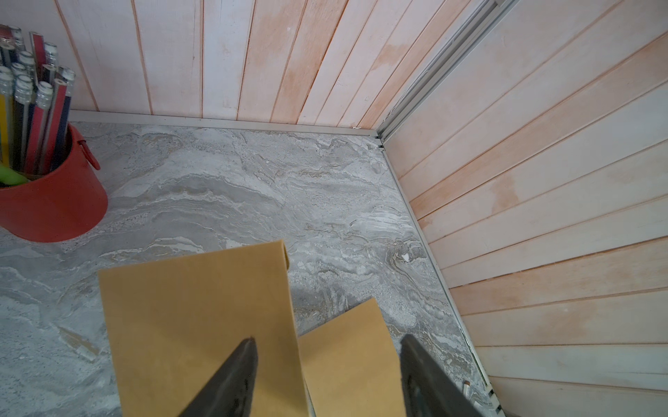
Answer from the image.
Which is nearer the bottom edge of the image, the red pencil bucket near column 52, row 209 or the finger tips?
the finger tips
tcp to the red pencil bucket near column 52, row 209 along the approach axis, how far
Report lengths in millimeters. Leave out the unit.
141
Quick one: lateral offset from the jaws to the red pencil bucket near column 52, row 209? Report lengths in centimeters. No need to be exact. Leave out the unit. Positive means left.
27
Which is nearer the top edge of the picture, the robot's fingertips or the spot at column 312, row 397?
the robot's fingertips
